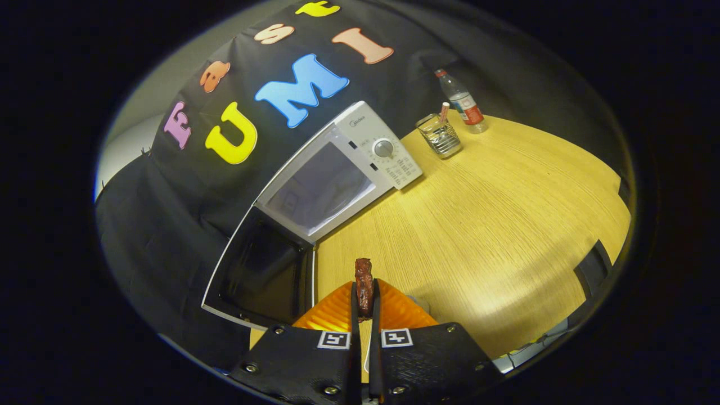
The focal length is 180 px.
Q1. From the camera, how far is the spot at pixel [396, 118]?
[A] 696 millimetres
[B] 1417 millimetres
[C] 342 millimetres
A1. A

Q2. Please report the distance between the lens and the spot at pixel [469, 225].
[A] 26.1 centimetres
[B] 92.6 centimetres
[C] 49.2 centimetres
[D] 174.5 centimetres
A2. A

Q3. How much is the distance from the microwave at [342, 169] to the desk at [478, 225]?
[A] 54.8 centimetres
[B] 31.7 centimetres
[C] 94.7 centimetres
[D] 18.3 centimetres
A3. B

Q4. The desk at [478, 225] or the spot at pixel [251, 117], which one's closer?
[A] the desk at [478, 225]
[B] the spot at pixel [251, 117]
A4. A

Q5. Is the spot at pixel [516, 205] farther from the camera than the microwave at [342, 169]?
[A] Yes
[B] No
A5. B

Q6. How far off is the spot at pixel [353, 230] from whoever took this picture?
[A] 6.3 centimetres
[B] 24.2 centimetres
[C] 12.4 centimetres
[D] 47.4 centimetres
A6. D

